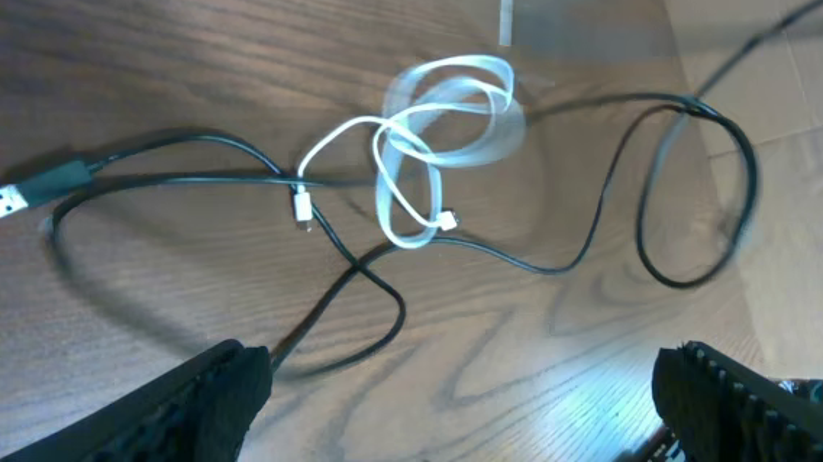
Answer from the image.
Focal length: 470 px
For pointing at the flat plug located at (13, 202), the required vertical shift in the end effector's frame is down.
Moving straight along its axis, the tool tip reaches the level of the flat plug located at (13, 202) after 11.8 cm.
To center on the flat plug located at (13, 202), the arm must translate left.
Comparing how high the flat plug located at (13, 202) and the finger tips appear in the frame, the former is higher.
